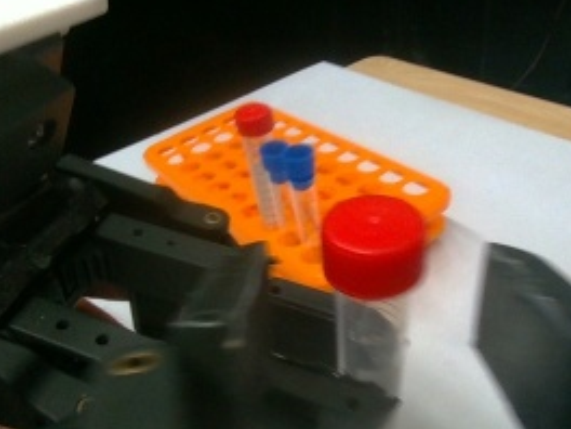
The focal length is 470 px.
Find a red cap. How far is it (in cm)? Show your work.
Pixel: (375, 224)
Edges: (323, 247), (422, 247)
Span in the image = 422 - 323 = 99 px
Actual span: about 1.5 cm
Distance from the camera = focal length * actual span / span in the image = 470 * 1.5 / 99 = 7.1 cm
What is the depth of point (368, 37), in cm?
154.2
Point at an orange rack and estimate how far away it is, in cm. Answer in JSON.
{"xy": [195, 161], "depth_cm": 38.6}
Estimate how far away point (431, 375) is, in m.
0.26
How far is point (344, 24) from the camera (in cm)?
143.5
